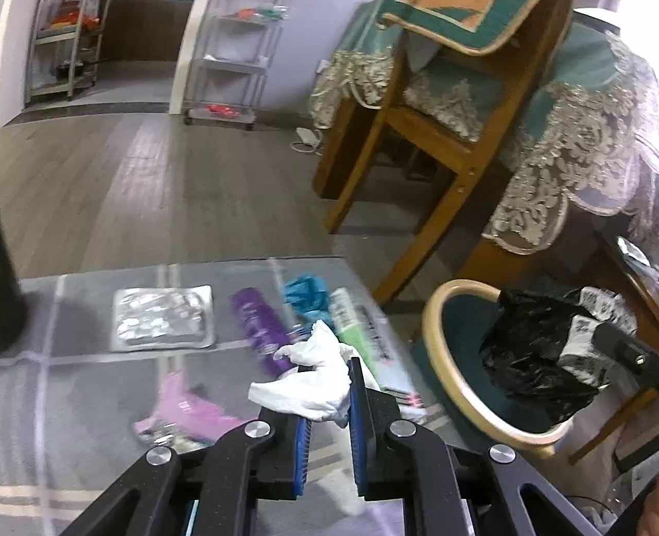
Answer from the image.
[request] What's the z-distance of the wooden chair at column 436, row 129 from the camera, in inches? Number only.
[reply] 23.6
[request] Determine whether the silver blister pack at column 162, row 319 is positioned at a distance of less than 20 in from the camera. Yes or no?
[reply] Yes.
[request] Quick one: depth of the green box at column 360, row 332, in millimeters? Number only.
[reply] 267
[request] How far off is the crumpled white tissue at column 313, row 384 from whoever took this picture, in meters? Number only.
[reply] 0.097
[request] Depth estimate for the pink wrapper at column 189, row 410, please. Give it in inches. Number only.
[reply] 7.4
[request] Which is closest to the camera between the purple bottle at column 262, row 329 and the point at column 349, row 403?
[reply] point at column 349, row 403
